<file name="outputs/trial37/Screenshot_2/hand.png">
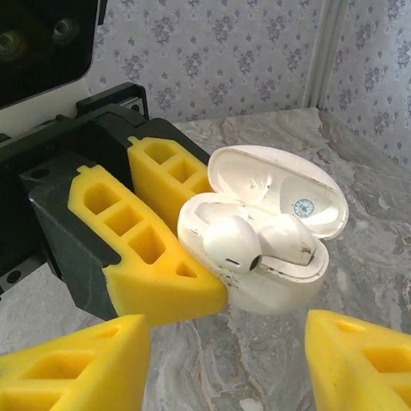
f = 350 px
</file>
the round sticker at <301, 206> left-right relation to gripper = right
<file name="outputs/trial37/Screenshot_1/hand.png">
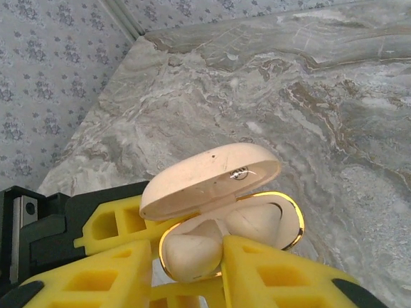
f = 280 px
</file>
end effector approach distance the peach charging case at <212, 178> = 0.7 centimeters
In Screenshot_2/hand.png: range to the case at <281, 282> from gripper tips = 2.0 centimeters
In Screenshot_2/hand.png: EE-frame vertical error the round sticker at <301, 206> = up 2.2 centimeters
